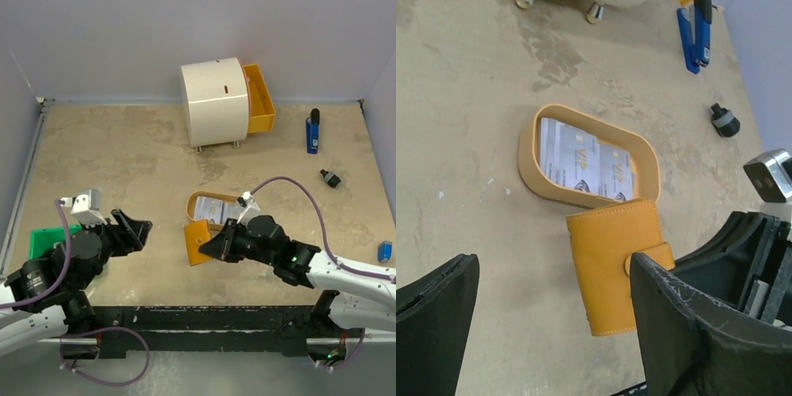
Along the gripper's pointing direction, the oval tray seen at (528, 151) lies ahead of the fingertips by 20.8 centimetres.
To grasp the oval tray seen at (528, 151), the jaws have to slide left.
